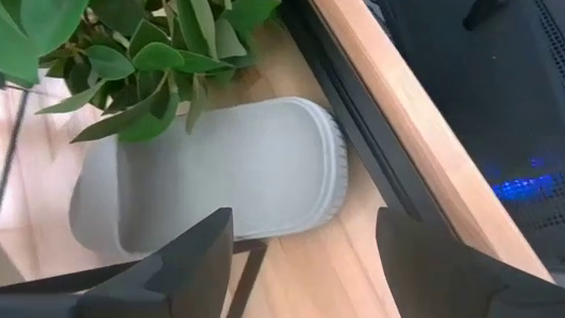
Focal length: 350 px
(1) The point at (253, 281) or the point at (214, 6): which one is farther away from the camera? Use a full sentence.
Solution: Of the point at (253, 281) and the point at (214, 6), the one farther from the camera is the point at (253, 281).
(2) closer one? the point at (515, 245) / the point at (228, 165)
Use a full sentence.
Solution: Of the point at (515, 245) and the point at (228, 165), the lower depth value goes to the point at (515, 245).
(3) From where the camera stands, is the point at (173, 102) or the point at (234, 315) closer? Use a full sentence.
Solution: Comparing the point at (173, 102) and the point at (234, 315), the smaller distance from the camera belongs to the point at (173, 102).
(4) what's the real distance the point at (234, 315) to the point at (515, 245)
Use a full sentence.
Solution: The actual distance between the point at (234, 315) and the point at (515, 245) is close to 0.172 metres.
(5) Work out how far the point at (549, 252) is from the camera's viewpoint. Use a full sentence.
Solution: Along the camera's viewing axis, the point at (549, 252) is 0.429 metres out.
